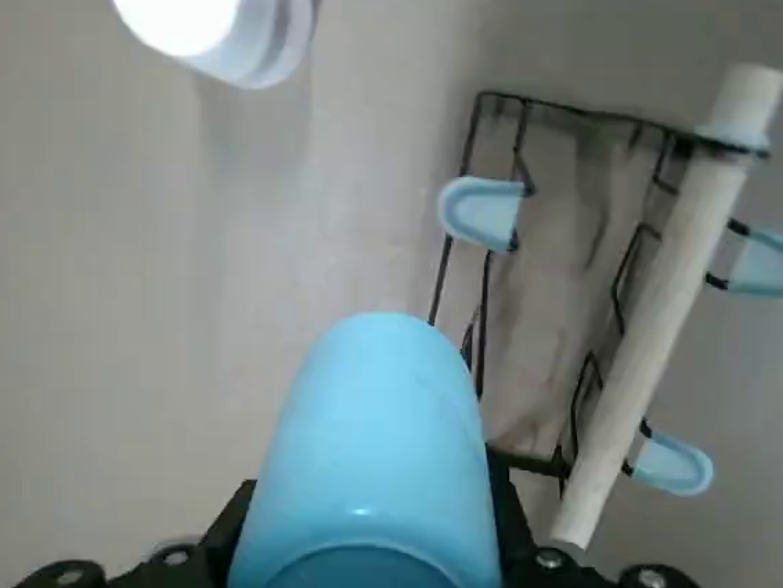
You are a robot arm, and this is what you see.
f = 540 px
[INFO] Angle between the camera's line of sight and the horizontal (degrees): 71
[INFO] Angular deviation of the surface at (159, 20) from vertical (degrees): 79
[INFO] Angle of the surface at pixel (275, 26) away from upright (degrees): 6
